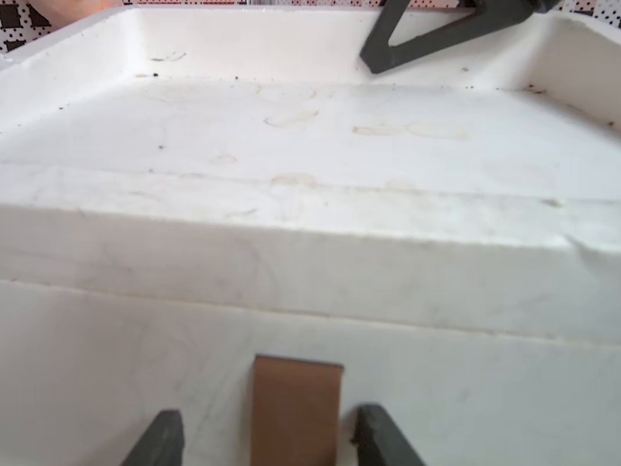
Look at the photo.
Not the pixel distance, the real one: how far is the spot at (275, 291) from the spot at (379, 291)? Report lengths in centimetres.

2.1 cm

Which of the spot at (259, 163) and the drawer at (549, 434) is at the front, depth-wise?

the drawer at (549, 434)

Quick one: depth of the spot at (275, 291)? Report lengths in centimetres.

8.4 cm

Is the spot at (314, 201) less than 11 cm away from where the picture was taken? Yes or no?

yes

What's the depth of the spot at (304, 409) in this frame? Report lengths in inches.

3.6 in

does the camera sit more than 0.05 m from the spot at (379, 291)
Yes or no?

yes

